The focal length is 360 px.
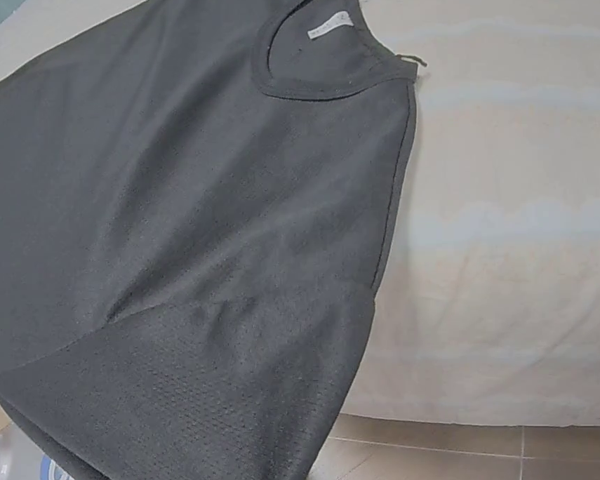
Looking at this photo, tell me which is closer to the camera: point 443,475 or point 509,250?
point 509,250

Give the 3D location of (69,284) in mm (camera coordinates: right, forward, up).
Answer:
(-127, 176, -19)

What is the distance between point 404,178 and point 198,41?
0.204 metres

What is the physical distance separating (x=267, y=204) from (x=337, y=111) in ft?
0.211

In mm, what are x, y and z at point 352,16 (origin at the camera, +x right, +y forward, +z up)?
(39, 248, 157)

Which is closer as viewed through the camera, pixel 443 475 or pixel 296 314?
pixel 296 314

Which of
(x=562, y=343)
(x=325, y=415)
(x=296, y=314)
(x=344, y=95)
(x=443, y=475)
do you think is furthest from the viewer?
(x=443, y=475)

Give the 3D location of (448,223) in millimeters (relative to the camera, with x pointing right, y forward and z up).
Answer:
(61, 152, 8)

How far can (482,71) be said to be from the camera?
0.637ft

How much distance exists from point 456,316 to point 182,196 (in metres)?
0.143

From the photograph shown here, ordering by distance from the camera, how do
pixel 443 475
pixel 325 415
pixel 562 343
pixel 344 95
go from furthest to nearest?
pixel 443 475
pixel 344 95
pixel 562 343
pixel 325 415

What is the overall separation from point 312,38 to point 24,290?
24.2 cm

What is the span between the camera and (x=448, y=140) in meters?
0.171

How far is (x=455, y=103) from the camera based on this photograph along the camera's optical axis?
0.183m

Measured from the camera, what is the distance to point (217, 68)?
23.3 centimetres

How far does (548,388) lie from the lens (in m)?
0.185

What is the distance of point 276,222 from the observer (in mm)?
156

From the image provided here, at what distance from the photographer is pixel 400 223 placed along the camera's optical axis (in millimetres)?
155

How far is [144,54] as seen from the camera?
0.939 feet

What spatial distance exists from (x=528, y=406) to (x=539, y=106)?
17.9 centimetres

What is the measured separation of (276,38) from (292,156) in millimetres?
124

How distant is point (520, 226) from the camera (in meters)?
0.146

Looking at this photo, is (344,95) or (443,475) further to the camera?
(443,475)
